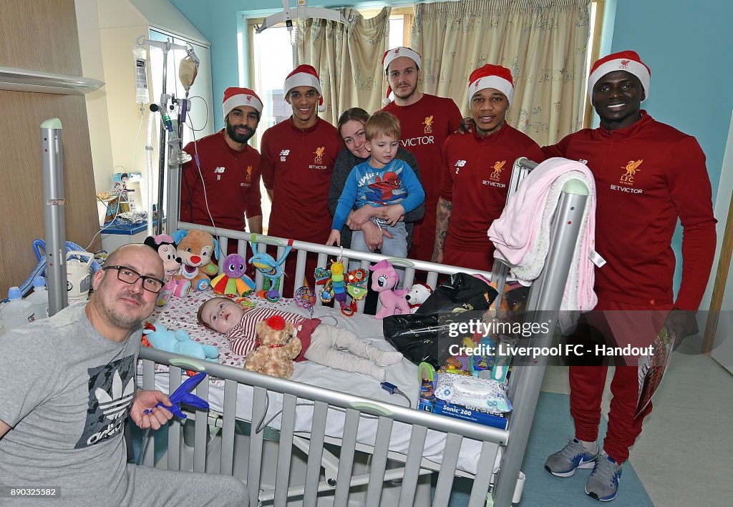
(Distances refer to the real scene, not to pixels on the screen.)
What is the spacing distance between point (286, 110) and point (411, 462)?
12.9 ft

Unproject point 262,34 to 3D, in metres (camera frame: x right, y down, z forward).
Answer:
(-0.99, -2.08, 4.68)

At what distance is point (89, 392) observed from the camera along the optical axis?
4.09ft

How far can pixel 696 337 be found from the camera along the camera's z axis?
3262 mm

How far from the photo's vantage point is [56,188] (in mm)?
1428

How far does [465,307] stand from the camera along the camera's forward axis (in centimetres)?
187

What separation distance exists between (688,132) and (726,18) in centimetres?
71

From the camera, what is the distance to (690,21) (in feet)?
10.7

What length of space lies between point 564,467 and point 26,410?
2001 mm

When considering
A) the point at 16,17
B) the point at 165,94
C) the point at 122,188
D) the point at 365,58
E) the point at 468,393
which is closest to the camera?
the point at 468,393

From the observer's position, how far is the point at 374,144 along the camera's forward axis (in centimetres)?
238

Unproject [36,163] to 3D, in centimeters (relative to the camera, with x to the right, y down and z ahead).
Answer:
(-134, -37, 200)

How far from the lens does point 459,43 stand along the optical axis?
13.1 feet

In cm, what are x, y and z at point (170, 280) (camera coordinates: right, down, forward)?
(-92, 13, 231)

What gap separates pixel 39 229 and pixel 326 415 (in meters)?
1.49

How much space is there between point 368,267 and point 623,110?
1223 mm

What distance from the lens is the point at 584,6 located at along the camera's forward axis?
3701 mm

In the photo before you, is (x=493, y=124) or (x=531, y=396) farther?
(x=493, y=124)

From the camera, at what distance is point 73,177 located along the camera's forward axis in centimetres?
226

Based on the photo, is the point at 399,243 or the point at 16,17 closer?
the point at 16,17

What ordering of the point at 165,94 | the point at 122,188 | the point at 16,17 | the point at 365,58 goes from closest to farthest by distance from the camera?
1. the point at 16,17
2. the point at 165,94
3. the point at 122,188
4. the point at 365,58

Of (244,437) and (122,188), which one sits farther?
(122,188)

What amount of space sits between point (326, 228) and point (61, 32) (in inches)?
60.9
